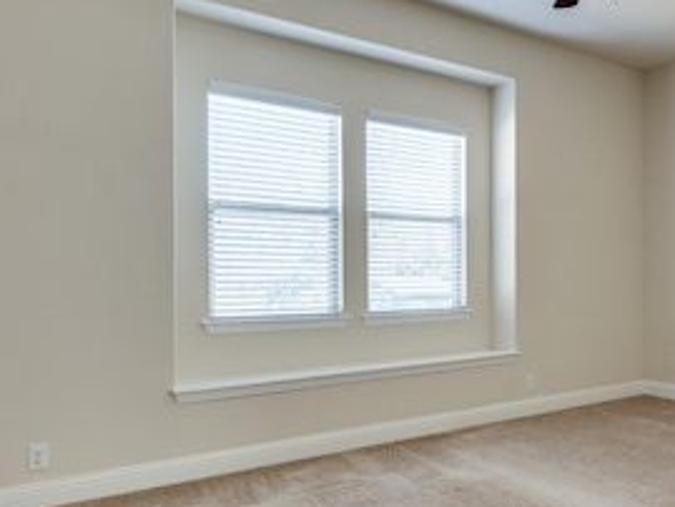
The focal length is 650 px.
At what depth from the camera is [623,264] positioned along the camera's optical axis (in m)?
5.59

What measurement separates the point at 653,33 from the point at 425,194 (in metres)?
2.23

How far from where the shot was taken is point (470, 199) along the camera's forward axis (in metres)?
5.22

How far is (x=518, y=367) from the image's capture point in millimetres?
5056

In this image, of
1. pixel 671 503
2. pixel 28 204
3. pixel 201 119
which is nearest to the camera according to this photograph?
pixel 671 503

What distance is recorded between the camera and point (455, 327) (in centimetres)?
517

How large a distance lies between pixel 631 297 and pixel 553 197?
4.35 feet

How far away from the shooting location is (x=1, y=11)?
3.65 m

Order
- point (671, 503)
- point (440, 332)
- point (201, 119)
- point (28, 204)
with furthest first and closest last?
1. point (440, 332)
2. point (201, 119)
3. point (28, 204)
4. point (671, 503)

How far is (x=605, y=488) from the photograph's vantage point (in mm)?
3283

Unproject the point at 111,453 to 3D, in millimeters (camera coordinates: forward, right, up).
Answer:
(3776, -1103, -1047)

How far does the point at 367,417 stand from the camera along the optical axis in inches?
175

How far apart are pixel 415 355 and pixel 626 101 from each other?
10.1 feet

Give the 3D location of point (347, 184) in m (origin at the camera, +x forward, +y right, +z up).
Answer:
(4.74, 0.12, 0.49)

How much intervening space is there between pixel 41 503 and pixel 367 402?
183cm

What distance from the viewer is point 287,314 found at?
14.9 ft

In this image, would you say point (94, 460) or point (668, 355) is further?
point (668, 355)

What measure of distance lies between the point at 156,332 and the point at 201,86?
1525mm

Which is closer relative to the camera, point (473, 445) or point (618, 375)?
point (473, 445)

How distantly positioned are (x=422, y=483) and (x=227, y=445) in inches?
46.3

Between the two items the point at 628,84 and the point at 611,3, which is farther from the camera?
the point at 628,84

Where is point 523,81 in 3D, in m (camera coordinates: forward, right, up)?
(5.12, 1.53, 1.40)

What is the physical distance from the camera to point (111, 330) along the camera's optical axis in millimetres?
3793
